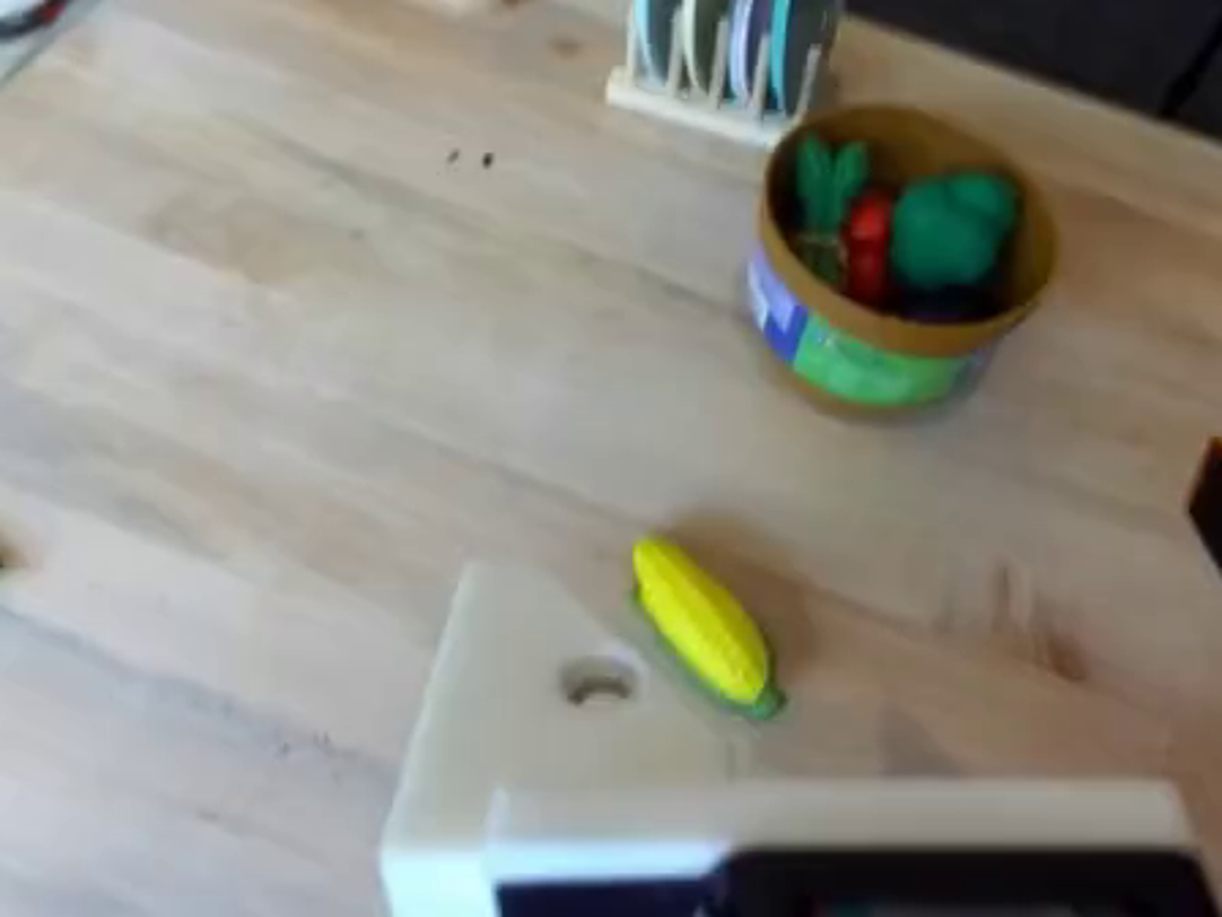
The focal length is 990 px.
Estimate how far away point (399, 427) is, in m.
0.464
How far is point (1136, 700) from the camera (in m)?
0.448
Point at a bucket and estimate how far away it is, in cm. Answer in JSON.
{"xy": [871, 361], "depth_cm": 44.1}
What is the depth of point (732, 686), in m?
0.400
